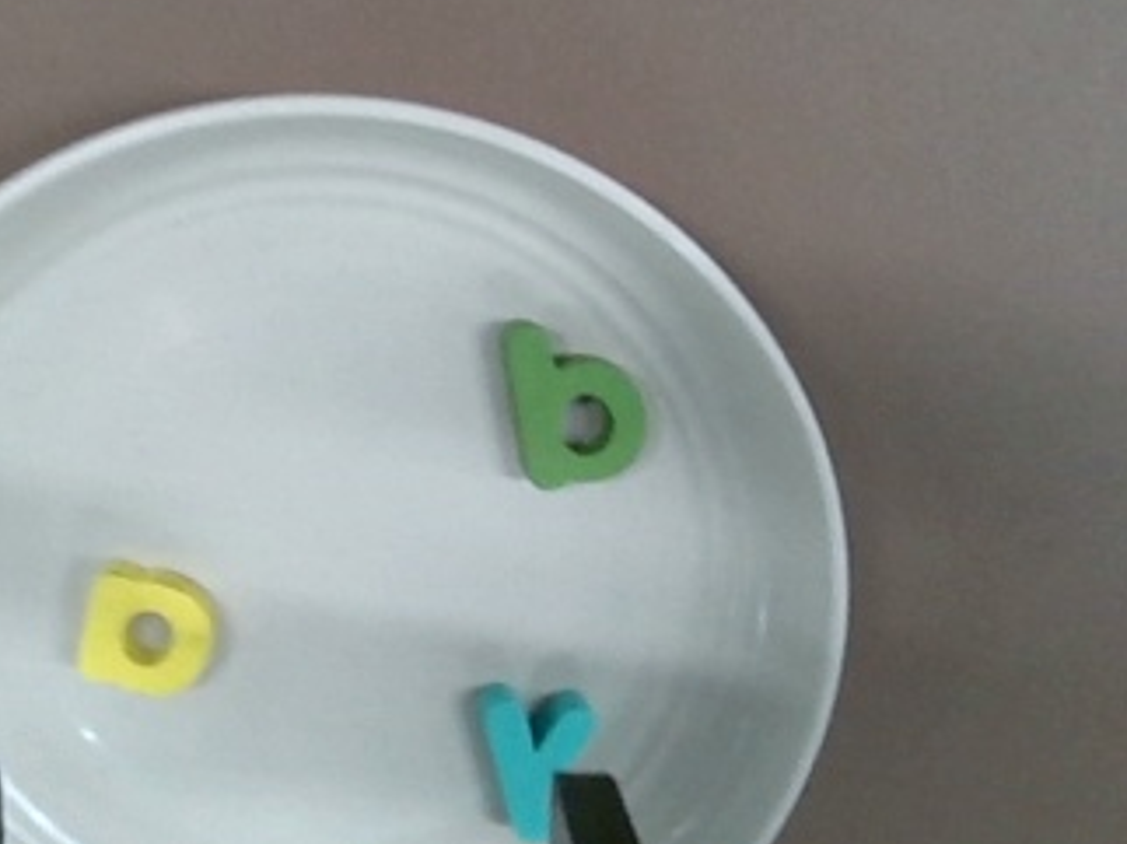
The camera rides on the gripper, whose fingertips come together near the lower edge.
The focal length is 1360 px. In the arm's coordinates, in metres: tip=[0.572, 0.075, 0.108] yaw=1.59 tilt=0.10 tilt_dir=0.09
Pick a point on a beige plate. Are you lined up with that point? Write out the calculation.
Beige plate: pixel (295, 271)
Spot straight below the gripper: (309, 526)
Gap right in the picture: about -0.001 m
Gap up in the picture: about 0.052 m
Picture right, in the arm's axes = (cos(yaw), sin(yaw)) = (cos(1.59), sin(1.59)) = (-0.019, 1.000)
Picture up, in the arm's axes = (-sin(yaw), cos(yaw)) = (-1.000, -0.019)
Move = gap right * picture right + gap up * picture up = -0.001 * (-0.019, 1.000) + 0.052 * (-1.000, -0.019) = (-0.052, -0.002) m
New position = tip + move = (0.572, 0.075) + (-0.052, -0.002) = (0.520, 0.073) m
Distance to move = sqrt((-0.052)^2 + (-0.002)^2) = 0.052 m
Lined up (within 0.02 m)? 0.052 >= 0.02, so no
